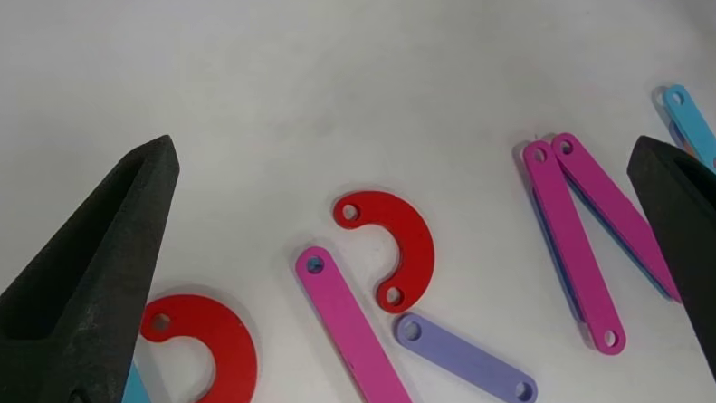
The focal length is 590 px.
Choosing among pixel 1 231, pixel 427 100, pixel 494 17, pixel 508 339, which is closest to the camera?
pixel 1 231

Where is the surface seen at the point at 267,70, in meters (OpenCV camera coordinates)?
(-0.051, -0.075, 0.330)

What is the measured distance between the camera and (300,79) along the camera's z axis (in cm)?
33.4

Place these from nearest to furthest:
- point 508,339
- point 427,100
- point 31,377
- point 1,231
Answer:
point 31,377 → point 1,231 → point 508,339 → point 427,100

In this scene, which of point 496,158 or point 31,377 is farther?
point 496,158

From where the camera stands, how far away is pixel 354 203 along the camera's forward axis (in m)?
0.320

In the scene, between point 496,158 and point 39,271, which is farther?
point 496,158

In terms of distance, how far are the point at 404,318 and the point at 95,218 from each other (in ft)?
0.758

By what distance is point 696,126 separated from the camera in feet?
1.244

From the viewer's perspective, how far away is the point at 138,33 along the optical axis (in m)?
0.318

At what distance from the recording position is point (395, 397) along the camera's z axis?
0.296 meters

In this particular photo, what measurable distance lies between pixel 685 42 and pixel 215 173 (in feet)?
1.108

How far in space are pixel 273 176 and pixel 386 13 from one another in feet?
0.415

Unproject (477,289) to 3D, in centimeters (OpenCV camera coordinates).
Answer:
(6.7, 4.9, 33.0)

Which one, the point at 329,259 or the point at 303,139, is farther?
the point at 303,139

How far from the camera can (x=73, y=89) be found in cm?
30.3

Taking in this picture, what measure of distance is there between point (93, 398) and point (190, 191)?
23.1 centimetres

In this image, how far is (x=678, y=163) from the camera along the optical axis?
112 millimetres

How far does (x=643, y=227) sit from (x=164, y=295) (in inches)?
10.88

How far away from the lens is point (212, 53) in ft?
1.066

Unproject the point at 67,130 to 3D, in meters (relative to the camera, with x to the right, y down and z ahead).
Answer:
(-0.149, -0.036, 0.298)

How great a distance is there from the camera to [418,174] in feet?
1.106

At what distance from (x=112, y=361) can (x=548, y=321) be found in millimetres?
290
